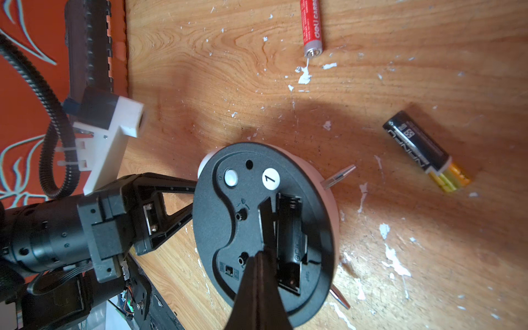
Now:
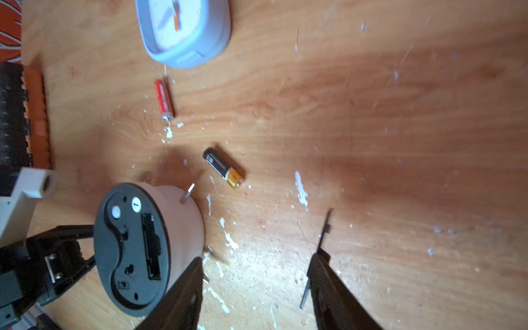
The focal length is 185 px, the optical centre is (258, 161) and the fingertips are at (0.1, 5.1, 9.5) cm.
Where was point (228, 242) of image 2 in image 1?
[390, 262]
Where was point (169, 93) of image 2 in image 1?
[320, 11]
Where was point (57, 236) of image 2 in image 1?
[153, 186]
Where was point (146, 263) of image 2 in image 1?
[274, 262]
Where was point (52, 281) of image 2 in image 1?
[149, 232]
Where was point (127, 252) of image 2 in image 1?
[243, 236]
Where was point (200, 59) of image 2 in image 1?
out of view
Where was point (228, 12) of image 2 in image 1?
out of view
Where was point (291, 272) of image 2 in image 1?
out of view
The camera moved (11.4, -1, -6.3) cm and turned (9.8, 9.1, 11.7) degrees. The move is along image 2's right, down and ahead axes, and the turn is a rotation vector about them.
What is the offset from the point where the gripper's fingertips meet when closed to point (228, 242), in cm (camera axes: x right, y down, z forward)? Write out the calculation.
Same point in image 1: (390, 262)
Lens distortion: small
Corrected for the turn = (390, 262) rotated by (-9.8, -9.1, -11.7) degrees = (380, 266)
Parallax in x = 380 - 228 = 152 px
Pixels from centre = 380 - 258 = 122 px
Depth = (focal length × move right - pixels from centre × move ahead) / parallax = (185 × 11.4 - 122 × (-6.3)) / 152 = (2109 - (-768.6)) / 152 = 2877.6 / 152 = 18.9 cm
Right of the camera ≈ -3.0 cm
Down from the camera ≈ 7.8 cm
Offset = (right, down, depth) - fingertips = (-3.0, 7.8, 18.9) - (0.1, 5.1, 9.5) = (-3.1, 2.7, 9.4) cm
Would closing now pinch that exact spot? no
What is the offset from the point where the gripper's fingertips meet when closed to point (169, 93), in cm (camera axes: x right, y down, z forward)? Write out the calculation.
Same point in image 1: (320, 11)
Lens distortion: small
Corrected for the turn = (320, 11) rotated by (-9.8, -9.1, -11.7) degrees = (260, 55)
Parallax in x = 260 - 169 = 91 px
Pixels from centre = 260 - 258 = 2 px
Depth = (focal length × move right - pixels from centre × move ahead) / parallax = (185 × 11.4 - 2 × (-6.3)) / 91 = (2109 - (-12.6)) / 91 = 2121.6 / 91 = 23.3 cm
Right of the camera ≈ -11.2 cm
Down from the camera ≈ -7.9 cm
Offset = (right, down, depth) - fingertips = (-11.2, -7.9, 23.3) - (0.1, 5.1, 9.5) = (-11.3, -13.0, 13.8) cm
Would closing now pinch that exact spot? no
